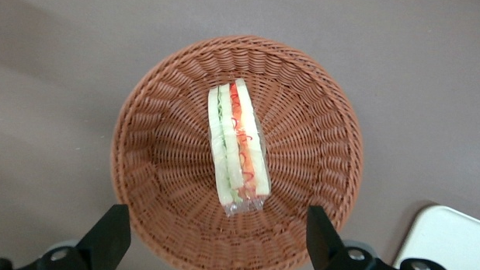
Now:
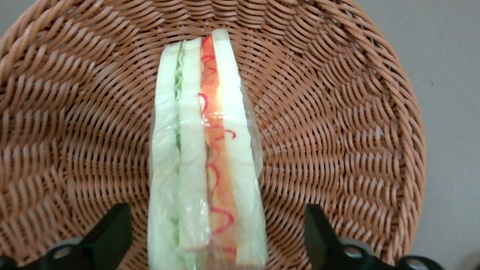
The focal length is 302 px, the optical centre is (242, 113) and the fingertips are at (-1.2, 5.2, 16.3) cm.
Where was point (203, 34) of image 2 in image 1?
[229, 80]
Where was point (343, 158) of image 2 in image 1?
[319, 146]
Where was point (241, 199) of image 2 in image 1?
[256, 167]
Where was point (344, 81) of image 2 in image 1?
[314, 101]
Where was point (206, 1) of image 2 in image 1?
[230, 63]
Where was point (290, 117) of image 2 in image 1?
[284, 124]
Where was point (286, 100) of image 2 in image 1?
[281, 114]
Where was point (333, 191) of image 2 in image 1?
[315, 167]
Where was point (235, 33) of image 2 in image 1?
[248, 77]
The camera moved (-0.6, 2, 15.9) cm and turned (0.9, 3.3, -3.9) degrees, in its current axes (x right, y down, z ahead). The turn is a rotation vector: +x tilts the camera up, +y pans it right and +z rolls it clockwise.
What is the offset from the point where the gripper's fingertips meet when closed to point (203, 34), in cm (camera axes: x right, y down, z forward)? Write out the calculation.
Match in image 1: (229, 80)
Lens distortion: small
Without the rotation = (229, 80) rotated by (-0.9, -3.3, 3.9) degrees = (214, 83)
Shift in y = 83 - 34 = 49 px
Pixels from centre = 83 - 113 = -30 px
Depth = (focal length × move down - pixels from centre × move ahead) / shift = (302 × 2 - (-30) × 15.9) / 49 = (604 - (-477)) / 49 = 1081 / 49 = 22.1 cm
Right of the camera = (x - centre x) × depth / focal length = (203 - 242) × 22.1 / 302 = -2.9 cm
Down from the camera = (y - centre y) × depth / focal length = (34 - 113) × 22.1 / 302 = -5.8 cm
From the fingertips = (right, down, depth) - fingertips = (-2.9, -5.8, 22.1) - (-1.2, 5.2, 16.3) = (-1.7, -11.0, 5.8) cm
Between the fingers? no
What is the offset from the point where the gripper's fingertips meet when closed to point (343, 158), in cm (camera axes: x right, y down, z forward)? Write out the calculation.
Match in image 1: (319, 146)
Lens distortion: small
Without the rotation = (319, 146) rotated by (-0.9, -3.3, 3.9) degrees = (298, 155)
Shift in x = 298 - 343 = -45 px
Pixels from centre = 298 - 242 = 56 px
Depth = (focal length × move right - pixels from centre × move ahead) / shift = (302 × (-0.6) - 56 × 15.9) / (-45) = (-181.2 - 890.4) / (-45) = -1071.6 / (-45) = 23.8 cm
Right of the camera = (x - centre x) × depth / focal length = (343 - 242) × 23.8 / 302 = 8.0 cm
Down from the camera = (y - centre y) × depth / focal length = (158 - 113) × 23.8 / 302 = 3.5 cm
From the fingertips = (right, down, depth) - fingertips = (8.0, 3.5, 23.8) - (-1.2, 5.2, 16.3) = (9.2, -1.7, 7.5) cm
Between the fingers? no
